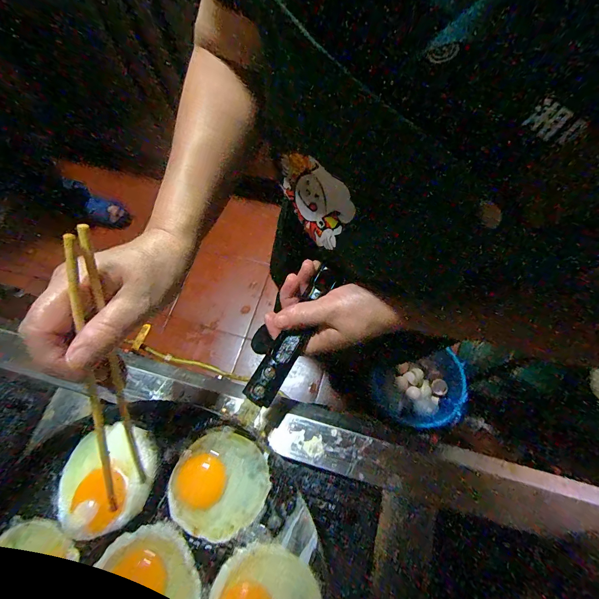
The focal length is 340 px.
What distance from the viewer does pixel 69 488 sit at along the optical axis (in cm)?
30.0

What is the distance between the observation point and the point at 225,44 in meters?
0.279

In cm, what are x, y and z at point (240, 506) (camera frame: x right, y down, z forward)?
(-5.2, 18.1, 29.5)

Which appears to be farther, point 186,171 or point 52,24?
point 52,24

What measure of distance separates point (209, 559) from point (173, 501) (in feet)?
0.177

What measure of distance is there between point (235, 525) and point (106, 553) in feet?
0.353

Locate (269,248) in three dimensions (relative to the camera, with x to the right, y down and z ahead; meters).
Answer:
(-0.118, -0.203, 1.343)

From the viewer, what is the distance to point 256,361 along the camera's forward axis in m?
1.195

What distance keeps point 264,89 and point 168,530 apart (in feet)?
1.285

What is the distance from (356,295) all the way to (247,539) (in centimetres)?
22.3

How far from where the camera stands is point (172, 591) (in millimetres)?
274

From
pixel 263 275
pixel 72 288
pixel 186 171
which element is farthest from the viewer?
pixel 263 275

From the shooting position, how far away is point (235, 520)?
291mm

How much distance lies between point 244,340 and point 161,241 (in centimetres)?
101.7

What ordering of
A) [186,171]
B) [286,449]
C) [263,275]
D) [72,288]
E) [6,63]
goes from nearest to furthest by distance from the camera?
[72,288] → [186,171] → [286,449] → [6,63] → [263,275]

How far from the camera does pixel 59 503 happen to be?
0.295 meters

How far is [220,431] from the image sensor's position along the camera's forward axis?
0.316 m

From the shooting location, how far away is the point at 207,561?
277 millimetres

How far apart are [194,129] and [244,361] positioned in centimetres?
99.3

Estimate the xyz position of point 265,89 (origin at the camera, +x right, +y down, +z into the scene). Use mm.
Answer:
(-30, -187, 301)

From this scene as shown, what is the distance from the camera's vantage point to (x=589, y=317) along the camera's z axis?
0.276 metres

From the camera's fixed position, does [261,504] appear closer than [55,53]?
Yes

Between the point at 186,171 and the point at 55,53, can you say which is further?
the point at 55,53
